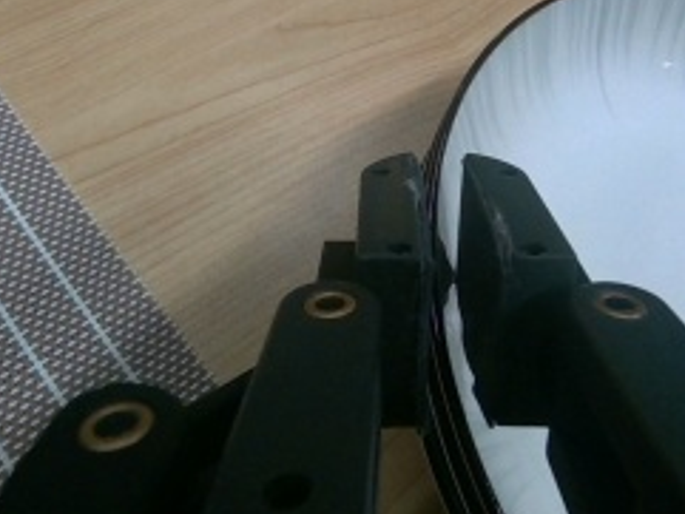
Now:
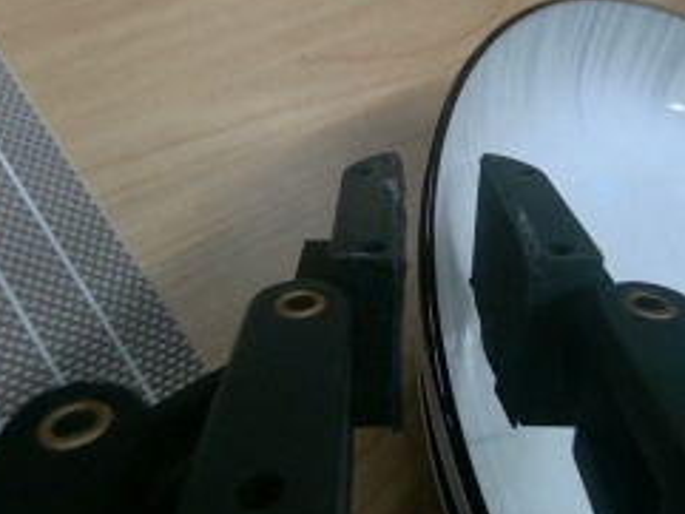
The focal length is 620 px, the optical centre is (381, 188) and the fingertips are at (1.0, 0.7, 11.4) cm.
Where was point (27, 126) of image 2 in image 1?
out of view
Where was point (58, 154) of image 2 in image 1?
[32, 147]
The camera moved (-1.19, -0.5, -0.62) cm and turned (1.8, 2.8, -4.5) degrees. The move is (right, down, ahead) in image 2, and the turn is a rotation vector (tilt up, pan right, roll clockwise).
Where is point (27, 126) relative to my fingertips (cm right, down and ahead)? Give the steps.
Match in image 1: out of view, so can't triangulate
Depth by eye ~ 15.2 cm
Right of the camera = (x - centre x) * depth / focal length = (27 - 381) * 15.2 / 620 = -8.7 cm
Down from the camera = (y - centre y) * depth / focal length = (126 - 188) * 15.2 / 620 = -1.5 cm
From the fingertips = (right, down, depth) - fingertips = (-8.7, -1.5, 15.2) - (1.0, 0.7, 11.4) = (-9.7, -2.2, 3.8) cm
Would the fingertips close on that exact spot? no
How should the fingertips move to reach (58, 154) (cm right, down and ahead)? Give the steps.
Match in image 1: (32, 147)
Lens distortion: small
Corrected for the turn = (32, 147) rotated by (-1.8, -2.8, 4.5) degrees = (-4, 136)
Parallax in x = -4 - 58 = -62 px
Pixels from centre = -4 - 381 = -385 px
Depth = (focal length * move right - pixels from centre * move ahead) / parallax = (620 * (-1.19) - (-385) * (-0.62)) / (-62) = (-737.8 - 238.7) / (-62) = -976.5 / (-62) = 15.8 cm
Right of the camera = (x - centre x) * depth / focal length = (58 - 381) * 15.8 / 620 = -8.2 cm
Down from the camera = (y - centre y) * depth / focal length = (154 - 188) * 15.8 / 620 = -0.9 cm
From the fingertips = (right, down, depth) - fingertips = (-8.2, -0.9, 15.8) - (1.0, 0.7, 11.4) = (-9.2, -1.6, 4.4) cm
Would the fingertips close on that exact spot? no
